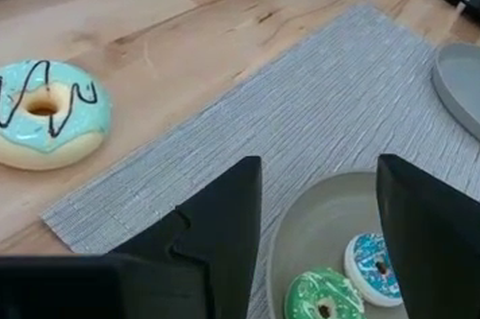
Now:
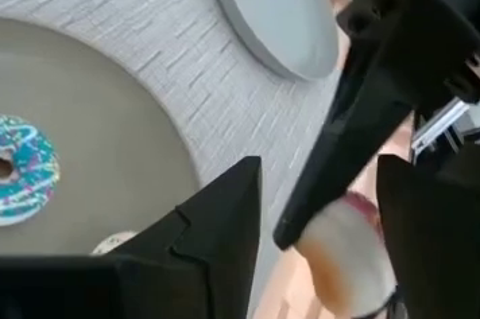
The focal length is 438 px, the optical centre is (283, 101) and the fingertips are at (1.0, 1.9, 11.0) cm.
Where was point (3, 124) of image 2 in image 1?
[374, 237]
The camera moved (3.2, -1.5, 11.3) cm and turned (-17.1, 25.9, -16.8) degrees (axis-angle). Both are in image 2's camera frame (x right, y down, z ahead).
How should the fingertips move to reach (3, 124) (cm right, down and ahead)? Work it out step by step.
Match in image 1: (374, 237)
Lens distortion: small
Corrected for the turn = (374, 237) rotated by (17.1, -25.9, 16.8) degrees = (151, 94)
Parallax in x = 151 - 3 = 148 px
Pixels from centre = 151 - 283 = -132 px
Depth = (focal length * move right - pixels from centre * move ahead) / parallax = (438 * 3.2 - (-132) * 11.3) / 148 = (1401.6 - (-1491.6)) / 148 = 2893.2 / 148 = 19.5 cm
Right of the camera = (x - centre x) * depth / focal length = (3 - 283) * 19.5 / 438 = -12.5 cm
Down from the camera = (y - centre y) * depth / focal length = (124 - 101) * 19.5 / 438 = 1.0 cm
From the fingertips = (right, down, depth) - fingertips = (-12.5, 1.0, 19.5) - (1.0, 1.9, 11.0) = (-13.5, -0.9, 8.5) cm
Between the fingers? no
